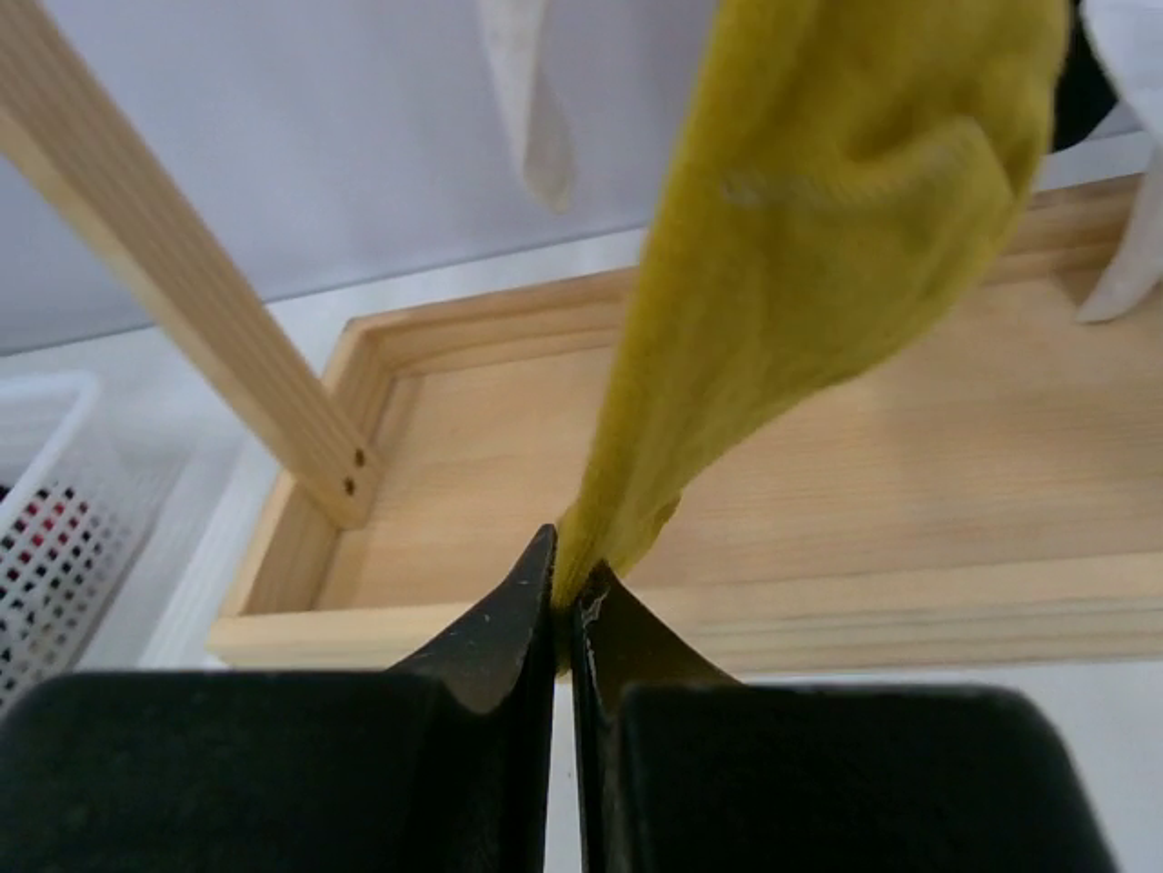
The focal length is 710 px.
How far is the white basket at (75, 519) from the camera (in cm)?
41.7
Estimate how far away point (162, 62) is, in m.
0.517
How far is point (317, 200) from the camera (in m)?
0.593
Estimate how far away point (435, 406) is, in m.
0.468
